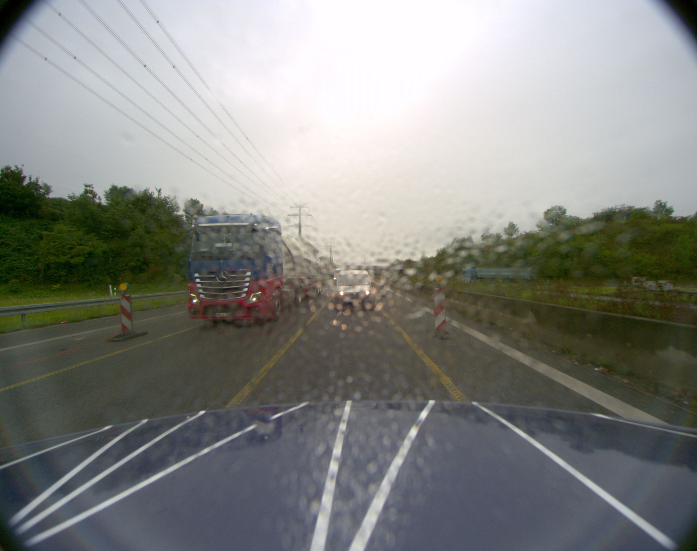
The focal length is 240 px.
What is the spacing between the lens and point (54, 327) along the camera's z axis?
29.4ft

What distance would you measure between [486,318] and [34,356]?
11.6 meters

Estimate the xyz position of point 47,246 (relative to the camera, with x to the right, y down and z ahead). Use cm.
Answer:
(-3148, -333, 2550)

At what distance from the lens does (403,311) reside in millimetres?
10599

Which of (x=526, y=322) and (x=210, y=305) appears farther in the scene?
(x=210, y=305)

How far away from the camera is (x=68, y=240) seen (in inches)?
1028

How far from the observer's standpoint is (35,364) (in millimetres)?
5058

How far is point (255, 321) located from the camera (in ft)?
24.3

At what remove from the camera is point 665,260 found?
137ft

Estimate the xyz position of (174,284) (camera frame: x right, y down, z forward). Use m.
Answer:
(-23.49, 0.88, 32.75)

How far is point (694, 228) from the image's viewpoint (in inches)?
1841

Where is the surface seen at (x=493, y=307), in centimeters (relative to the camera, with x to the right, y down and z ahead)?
(410, 82, 698)

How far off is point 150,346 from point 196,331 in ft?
5.16

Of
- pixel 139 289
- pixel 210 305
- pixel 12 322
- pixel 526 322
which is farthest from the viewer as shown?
pixel 139 289

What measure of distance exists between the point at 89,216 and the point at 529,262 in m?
75.1

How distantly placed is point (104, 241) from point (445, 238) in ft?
128

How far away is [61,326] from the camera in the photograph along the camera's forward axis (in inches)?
355

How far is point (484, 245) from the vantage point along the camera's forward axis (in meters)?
79.2

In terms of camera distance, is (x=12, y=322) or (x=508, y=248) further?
(x=508, y=248)

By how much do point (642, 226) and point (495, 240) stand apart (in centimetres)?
3106

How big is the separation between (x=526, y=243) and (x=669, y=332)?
62872mm

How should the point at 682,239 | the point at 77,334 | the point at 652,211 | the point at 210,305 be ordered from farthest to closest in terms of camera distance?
the point at 652,211 > the point at 682,239 > the point at 77,334 > the point at 210,305

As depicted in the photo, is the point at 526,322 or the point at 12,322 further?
the point at 12,322
